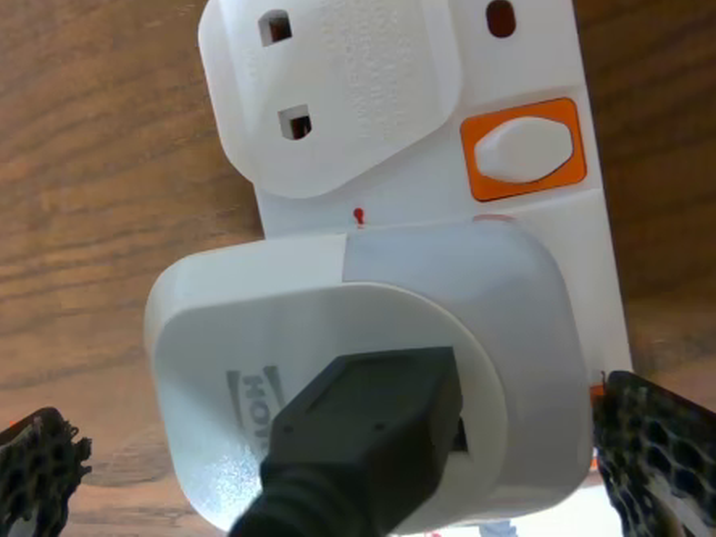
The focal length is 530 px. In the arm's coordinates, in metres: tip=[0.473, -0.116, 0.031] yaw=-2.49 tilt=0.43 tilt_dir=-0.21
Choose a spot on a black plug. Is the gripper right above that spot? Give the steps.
Black plug: at (363, 431)
Where the gripper would land: (313, 435)
Error right in the image ≈ 0.018 m
Error up in the image ≈ 0.023 m
Image right, in the arm's axes = (cos(yaw), sin(yaw)) = (cos(-2.49), sin(-2.49)) = (-0.795, -0.606)
Image up, in the arm's axes = (-sin(yaw), cos(yaw)) = (0.606, -0.795)
Move = error right × image right + error up × image up = 0.018 × (-0.795, -0.606) + 0.023 × (0.606, -0.795) = (0.000, -0.029) m
Target = tip + move = (0.473, -0.116) + (0.000, -0.029) = (0.473, -0.145) m
Distance to move = √(0.000² + (-0.029)²) = 0.029 m
Lined up (within 0.02 m)? 0.029 ≥ 0.02, so no
